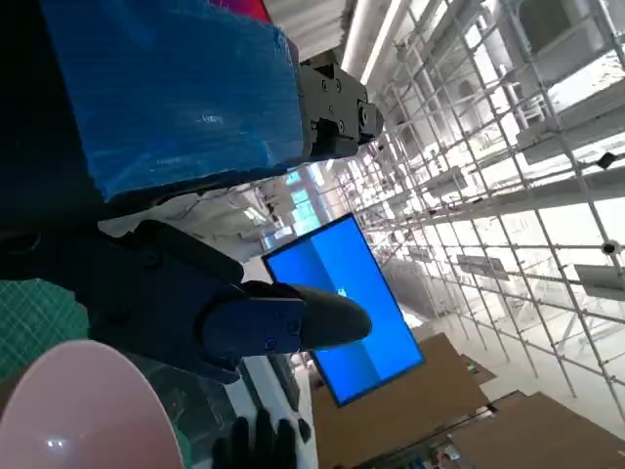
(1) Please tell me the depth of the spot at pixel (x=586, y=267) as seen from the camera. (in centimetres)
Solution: 308 centimetres, roughly.
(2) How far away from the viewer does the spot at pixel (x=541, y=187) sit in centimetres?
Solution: I'd say 306 centimetres.
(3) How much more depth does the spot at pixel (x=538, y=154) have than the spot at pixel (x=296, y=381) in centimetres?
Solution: I'd say 164 centimetres.
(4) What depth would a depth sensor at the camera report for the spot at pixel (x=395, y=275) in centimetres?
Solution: Depth: 562 centimetres.
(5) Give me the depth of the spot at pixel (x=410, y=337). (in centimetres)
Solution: 129 centimetres.
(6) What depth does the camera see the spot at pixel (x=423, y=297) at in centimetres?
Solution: 557 centimetres from the camera.
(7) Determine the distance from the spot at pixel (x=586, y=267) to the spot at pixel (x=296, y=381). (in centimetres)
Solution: About 288 centimetres, straight-line.
